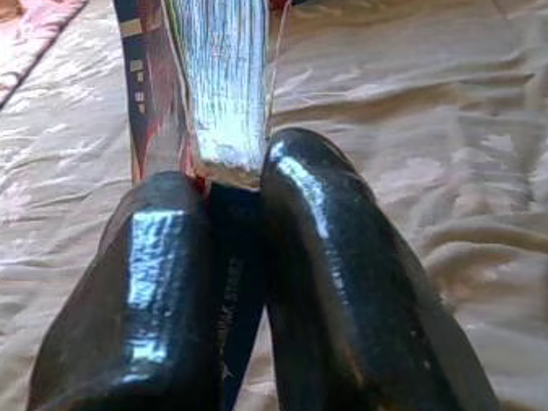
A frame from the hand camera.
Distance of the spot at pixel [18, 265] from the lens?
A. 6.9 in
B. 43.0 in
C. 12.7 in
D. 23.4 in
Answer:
D
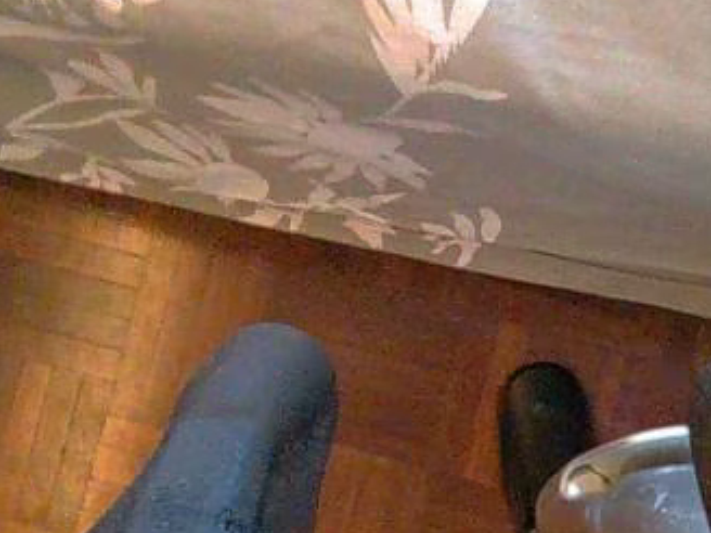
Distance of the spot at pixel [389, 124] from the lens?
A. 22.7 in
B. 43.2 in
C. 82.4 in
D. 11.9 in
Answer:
D
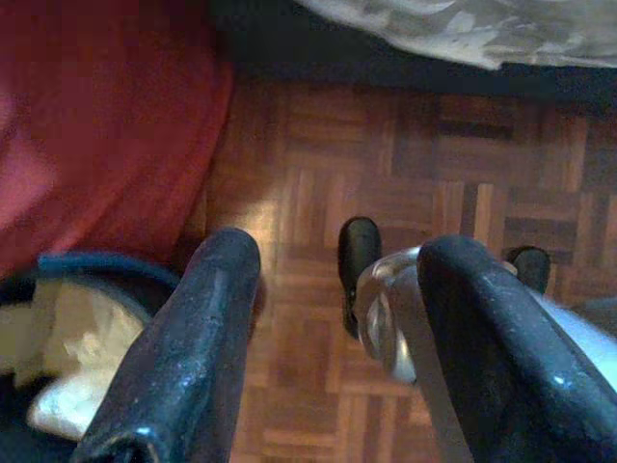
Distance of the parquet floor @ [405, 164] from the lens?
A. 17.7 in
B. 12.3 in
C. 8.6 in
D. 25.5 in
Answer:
D
